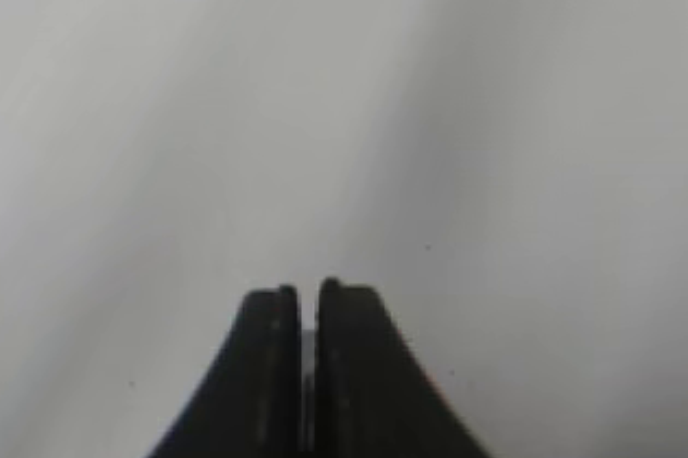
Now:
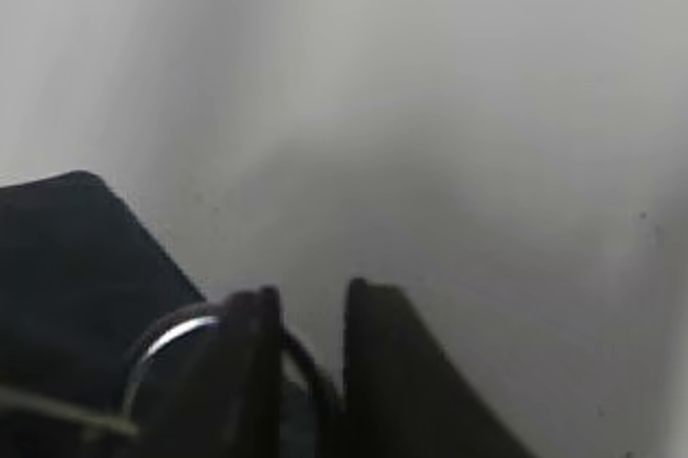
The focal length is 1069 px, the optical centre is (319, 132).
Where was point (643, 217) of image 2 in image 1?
out of view
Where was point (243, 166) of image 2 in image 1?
[494, 350]
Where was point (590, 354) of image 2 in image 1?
out of view
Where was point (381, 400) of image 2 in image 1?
on the gripper
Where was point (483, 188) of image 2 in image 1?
out of view
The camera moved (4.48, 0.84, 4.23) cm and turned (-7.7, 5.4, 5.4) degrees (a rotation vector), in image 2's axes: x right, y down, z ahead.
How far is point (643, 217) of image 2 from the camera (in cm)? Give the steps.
Match in image 1: out of view, so can't triangulate
Depth ~ 20.6 cm
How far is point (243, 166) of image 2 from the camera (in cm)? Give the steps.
Match in image 1: (494, 350)
Lens distortion: small
Without the rotation = (494, 350) rotated by (7.7, -5.4, -5.4) degrees = (402, 190)
Shift in x = 402 - 243 = 159 px
Pixels from centre = 402 - 319 = 83 px
Depth = (focal length * move right - pixels from centre * move ahead) / shift = (1069 * 4.48 - 83 * 4.23) / 159 = (4789.12 - 351.09) / 159 = 4438.03 / 159 = 27.9 cm
